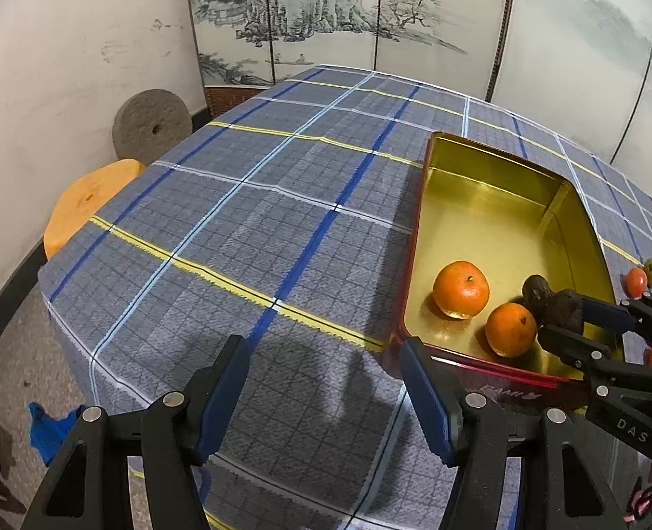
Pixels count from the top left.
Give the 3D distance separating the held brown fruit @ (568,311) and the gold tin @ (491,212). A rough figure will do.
The segment joining the held brown fruit @ (568,311) and the gold tin @ (491,212) has a length of 151 mm.
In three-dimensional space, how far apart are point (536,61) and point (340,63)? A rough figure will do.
Measured point to point, point (536,61) and point (340,63) are 781 mm apart.
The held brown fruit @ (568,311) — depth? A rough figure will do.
The scene depth at the held brown fruit @ (568,311) is 139 mm.
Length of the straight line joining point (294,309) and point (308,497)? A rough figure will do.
A string stretched from point (294,309) to point (308,497) would measure 123 mm.
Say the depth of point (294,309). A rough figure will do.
The depth of point (294,309) is 201 mm.
